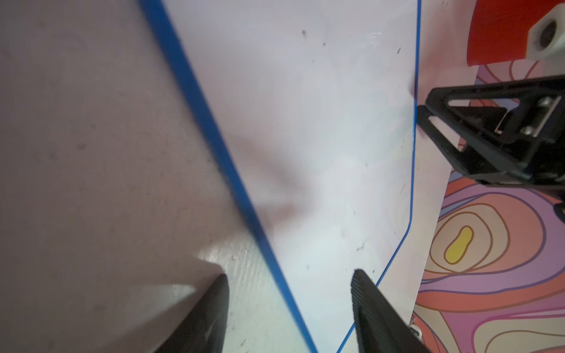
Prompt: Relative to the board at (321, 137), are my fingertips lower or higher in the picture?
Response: Lower.

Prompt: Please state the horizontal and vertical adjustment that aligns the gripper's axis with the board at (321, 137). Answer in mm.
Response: Right 23mm, up 53mm.

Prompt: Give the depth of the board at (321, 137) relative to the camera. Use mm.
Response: Around 118mm.

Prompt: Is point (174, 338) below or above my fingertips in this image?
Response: Below.

